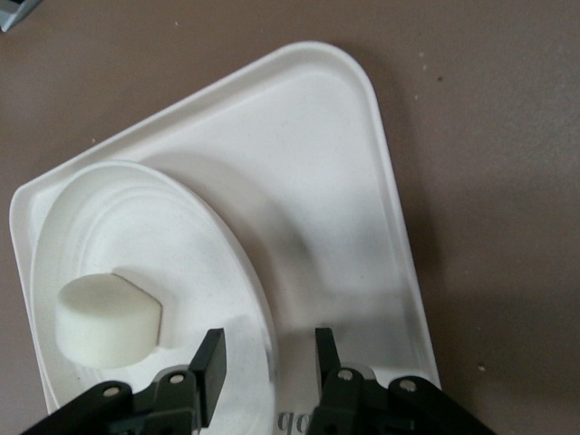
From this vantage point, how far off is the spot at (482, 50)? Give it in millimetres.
123 millimetres
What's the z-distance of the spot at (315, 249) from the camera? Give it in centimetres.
16.1 centimetres
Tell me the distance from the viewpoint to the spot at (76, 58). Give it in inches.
9.1 inches
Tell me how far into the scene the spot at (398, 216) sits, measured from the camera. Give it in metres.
0.137 metres
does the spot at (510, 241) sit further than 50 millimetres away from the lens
Yes
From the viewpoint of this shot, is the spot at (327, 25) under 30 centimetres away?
Yes
